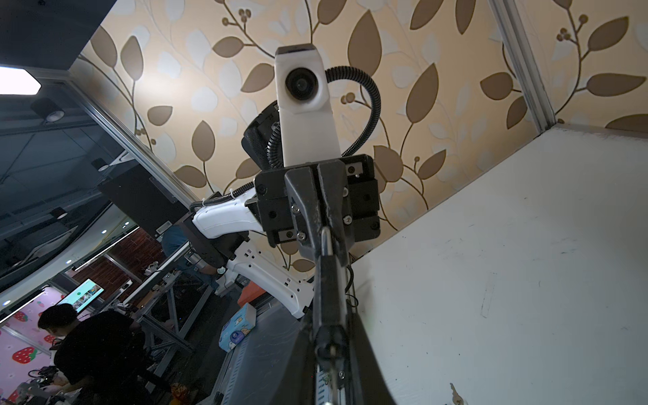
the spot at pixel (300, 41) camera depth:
61.6 centimeters.
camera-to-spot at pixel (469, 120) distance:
69.6 centimeters.
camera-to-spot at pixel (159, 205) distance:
82.9 centimeters.
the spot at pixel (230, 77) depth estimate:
64.3 centimeters.
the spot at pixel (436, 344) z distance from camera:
42.7 centimeters.
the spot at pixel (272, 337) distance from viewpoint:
75.7 centimeters.
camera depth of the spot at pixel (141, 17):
59.1 centimeters.
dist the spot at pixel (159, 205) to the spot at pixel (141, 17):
53.9 centimeters.
